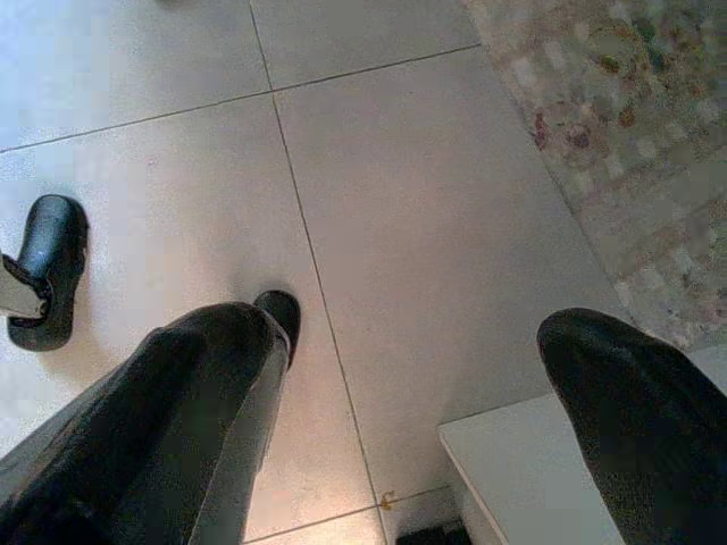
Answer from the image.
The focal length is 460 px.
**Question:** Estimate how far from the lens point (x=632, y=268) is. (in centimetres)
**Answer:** 69.4 centimetres

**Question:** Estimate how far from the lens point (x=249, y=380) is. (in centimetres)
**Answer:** 8.9 centimetres

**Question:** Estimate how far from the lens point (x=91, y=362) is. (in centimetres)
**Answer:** 59.8 centimetres

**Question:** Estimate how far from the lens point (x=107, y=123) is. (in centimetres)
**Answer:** 60.6 centimetres

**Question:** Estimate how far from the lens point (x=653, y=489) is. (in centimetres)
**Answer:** 6.7 centimetres

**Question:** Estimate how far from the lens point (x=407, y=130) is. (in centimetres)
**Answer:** 64.3 centimetres

